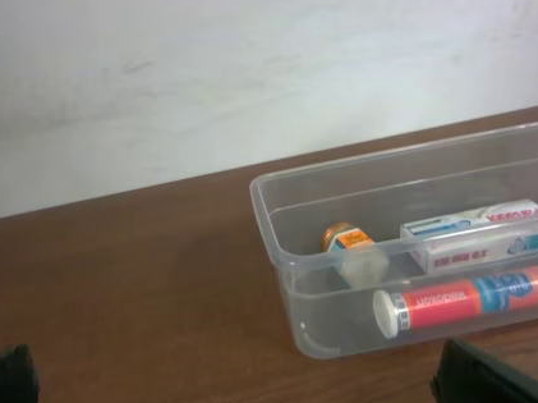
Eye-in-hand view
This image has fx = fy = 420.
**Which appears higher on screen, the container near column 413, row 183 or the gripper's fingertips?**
the container near column 413, row 183

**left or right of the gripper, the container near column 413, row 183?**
right

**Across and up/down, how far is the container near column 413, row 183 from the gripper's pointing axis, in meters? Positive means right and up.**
(0.154, -0.064)

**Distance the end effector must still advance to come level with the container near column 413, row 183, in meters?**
0.275

